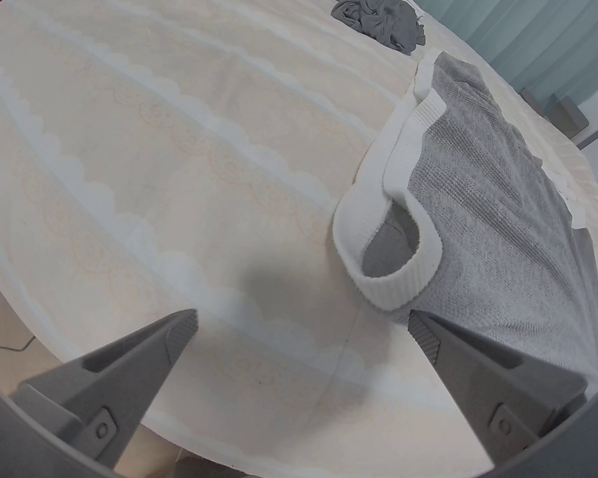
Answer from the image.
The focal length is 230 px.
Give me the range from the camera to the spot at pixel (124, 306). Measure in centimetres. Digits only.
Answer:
8.8
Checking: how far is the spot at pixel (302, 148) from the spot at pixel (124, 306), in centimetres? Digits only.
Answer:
13.0
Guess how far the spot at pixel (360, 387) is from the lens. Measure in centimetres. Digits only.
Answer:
10.8
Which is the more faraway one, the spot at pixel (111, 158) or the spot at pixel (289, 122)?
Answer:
spot at pixel (289, 122)
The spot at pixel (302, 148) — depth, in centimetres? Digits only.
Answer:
13.8
